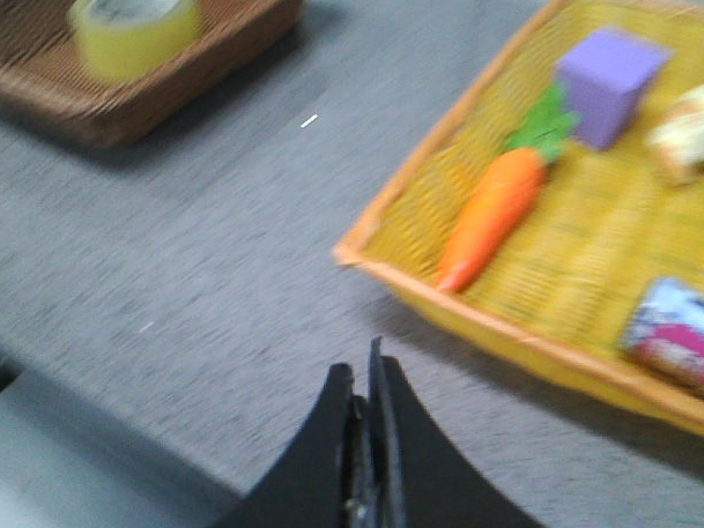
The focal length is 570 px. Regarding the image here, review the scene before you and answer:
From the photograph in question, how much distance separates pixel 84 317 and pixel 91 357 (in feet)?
0.109

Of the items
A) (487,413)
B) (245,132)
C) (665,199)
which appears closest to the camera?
(487,413)

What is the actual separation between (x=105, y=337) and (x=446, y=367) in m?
0.210

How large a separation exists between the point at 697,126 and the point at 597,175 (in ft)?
0.244

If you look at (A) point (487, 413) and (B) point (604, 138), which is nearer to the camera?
(A) point (487, 413)

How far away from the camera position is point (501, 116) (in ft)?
1.477

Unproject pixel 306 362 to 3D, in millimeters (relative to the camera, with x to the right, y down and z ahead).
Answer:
(-27, 59, 343)

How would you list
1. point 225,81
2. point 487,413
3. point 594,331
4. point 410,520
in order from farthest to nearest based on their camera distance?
point 225,81 > point 594,331 > point 487,413 > point 410,520

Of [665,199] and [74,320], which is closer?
[74,320]

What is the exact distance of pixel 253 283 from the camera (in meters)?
0.386

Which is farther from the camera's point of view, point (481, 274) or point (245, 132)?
point (245, 132)

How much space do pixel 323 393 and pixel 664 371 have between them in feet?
0.933

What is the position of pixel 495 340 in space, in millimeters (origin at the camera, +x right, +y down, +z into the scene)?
(73, 39, 290)

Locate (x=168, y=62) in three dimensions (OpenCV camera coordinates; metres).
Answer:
(-0.146, -0.160, 0.452)

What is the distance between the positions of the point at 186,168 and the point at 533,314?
0.296 meters

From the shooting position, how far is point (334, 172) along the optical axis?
46.8 centimetres

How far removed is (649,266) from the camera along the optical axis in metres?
0.386

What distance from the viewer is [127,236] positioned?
1.368 ft

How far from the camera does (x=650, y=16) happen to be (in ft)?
1.602

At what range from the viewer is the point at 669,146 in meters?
0.425

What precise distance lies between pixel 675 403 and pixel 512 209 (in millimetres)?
169

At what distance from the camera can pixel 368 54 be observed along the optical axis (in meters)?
0.599

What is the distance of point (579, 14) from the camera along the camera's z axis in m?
0.504
